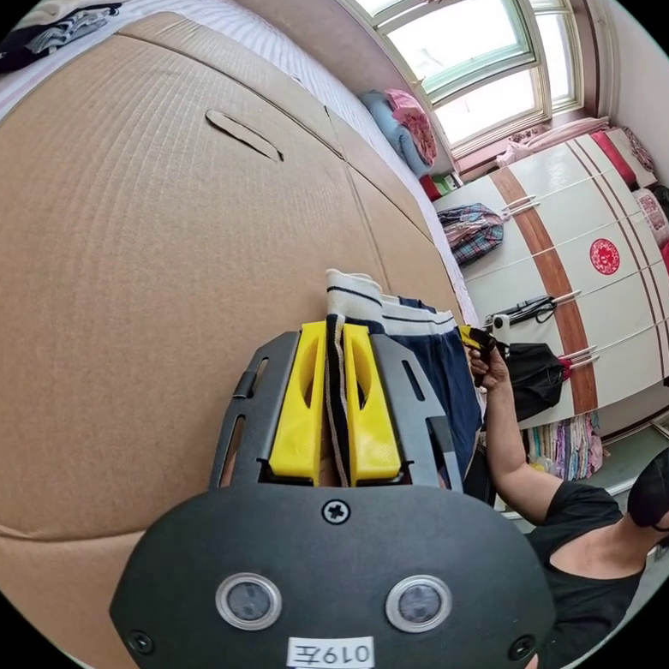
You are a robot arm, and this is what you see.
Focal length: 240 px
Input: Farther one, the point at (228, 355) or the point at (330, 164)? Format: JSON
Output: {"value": "point at (330, 164)"}
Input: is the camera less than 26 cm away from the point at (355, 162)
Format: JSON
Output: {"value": false}
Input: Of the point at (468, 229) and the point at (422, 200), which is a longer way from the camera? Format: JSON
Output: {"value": "point at (468, 229)"}
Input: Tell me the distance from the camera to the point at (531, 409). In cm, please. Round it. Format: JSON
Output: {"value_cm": 160}
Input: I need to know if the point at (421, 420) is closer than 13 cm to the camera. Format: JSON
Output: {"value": true}
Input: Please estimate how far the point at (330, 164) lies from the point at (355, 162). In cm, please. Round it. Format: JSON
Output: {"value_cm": 18}
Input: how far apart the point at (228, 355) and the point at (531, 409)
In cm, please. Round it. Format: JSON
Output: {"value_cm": 236}
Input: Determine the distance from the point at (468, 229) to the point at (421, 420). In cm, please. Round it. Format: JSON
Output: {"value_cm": 248}
